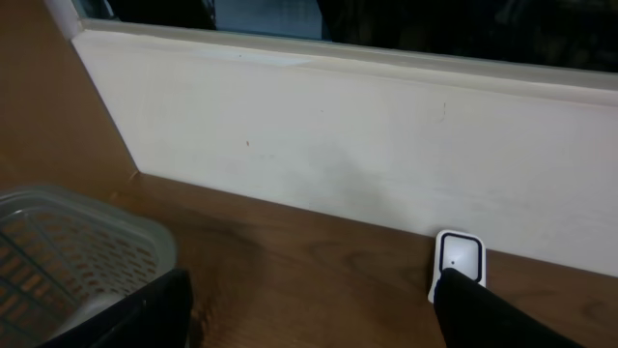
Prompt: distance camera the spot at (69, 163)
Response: 66.0 centimeters

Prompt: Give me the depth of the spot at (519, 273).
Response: 63.5 centimeters

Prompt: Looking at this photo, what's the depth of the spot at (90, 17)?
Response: 62.0 centimeters

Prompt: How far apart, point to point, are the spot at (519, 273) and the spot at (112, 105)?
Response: 95.2 centimeters

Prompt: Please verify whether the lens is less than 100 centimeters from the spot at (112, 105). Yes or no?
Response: yes

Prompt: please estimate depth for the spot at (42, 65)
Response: 57.1 centimeters

